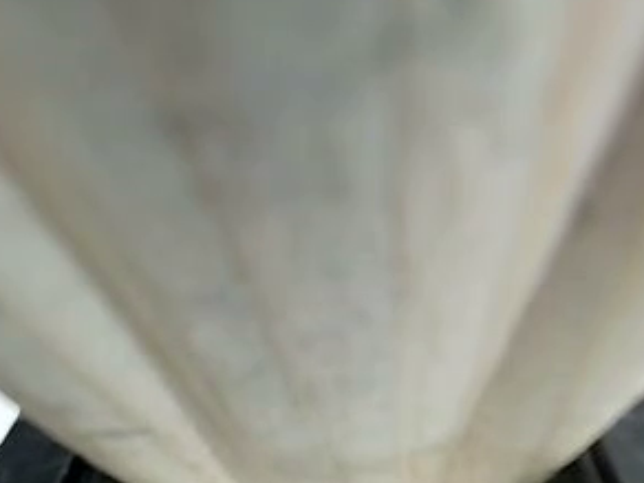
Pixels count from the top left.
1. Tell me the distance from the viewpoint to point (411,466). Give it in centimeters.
That's 6.3 cm.
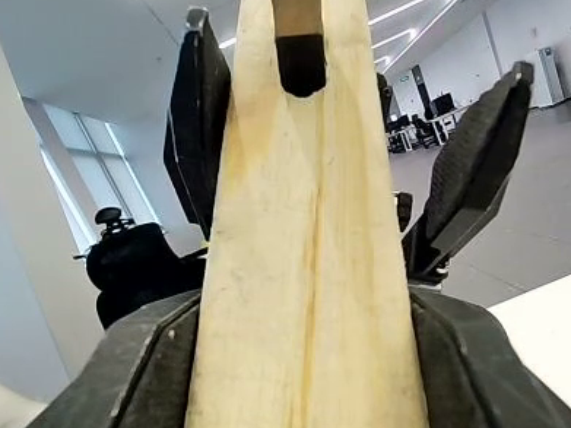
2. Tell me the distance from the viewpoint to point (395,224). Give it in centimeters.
That's 9.0 cm.
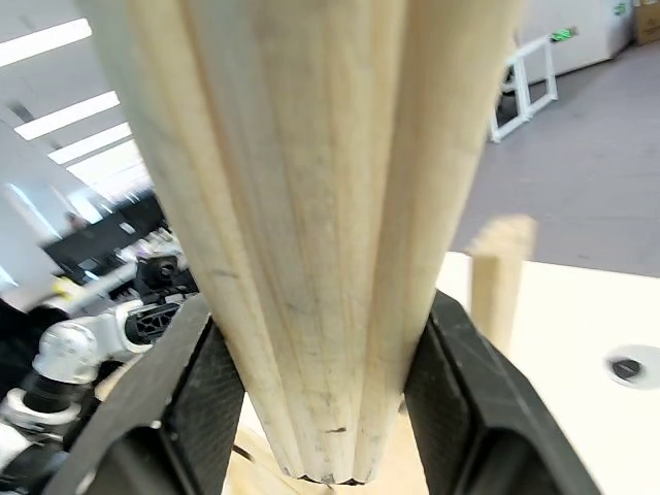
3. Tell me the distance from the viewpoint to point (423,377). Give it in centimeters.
That's 6.9 cm.
